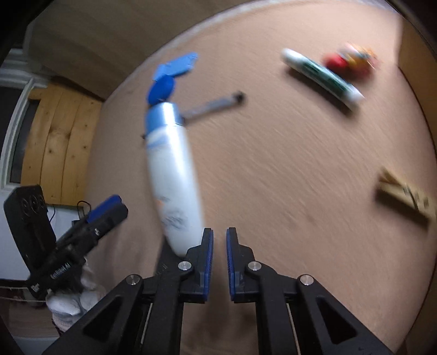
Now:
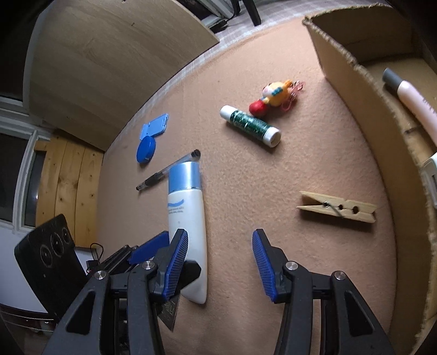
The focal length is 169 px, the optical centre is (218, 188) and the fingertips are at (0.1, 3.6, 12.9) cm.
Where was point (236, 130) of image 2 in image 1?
[301, 79]
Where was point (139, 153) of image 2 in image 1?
[151, 94]
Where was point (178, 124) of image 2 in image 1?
[211, 64]
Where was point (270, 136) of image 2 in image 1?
[352, 96]
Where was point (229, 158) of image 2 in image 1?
[290, 109]
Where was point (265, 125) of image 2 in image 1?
[344, 82]
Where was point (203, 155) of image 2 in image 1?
[250, 99]
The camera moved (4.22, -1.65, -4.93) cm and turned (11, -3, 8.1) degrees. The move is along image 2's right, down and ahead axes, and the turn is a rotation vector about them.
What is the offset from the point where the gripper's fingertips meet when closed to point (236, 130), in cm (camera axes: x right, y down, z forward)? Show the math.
In image 1: (301, 79)
Lens distortion: too large to triangulate
Estimated depth ≈ 16.6 cm
Right of the camera ≈ 1.8 cm
Down from the camera ≈ -6.0 cm
From the fingertips = (right, down, depth) - fingertips = (1.8, -6.0, 16.6) - (0.1, 3.6, 12.9) = (1.7, -9.6, 3.7) cm
Between the fingers? no
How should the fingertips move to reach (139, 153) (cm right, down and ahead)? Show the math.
In image 1: (151, 94)
Lens distortion: too large to triangulate
Estimated depth ≈ 27.1 cm
Right of the camera ≈ -13.9 cm
Down from the camera ≈ -6.3 cm
From the fingertips = (right, down, depth) - fingertips = (-13.9, -6.3, 27.1) - (0.1, 3.6, 12.9) = (-14.0, -9.9, 14.2) cm
Between the fingers? no
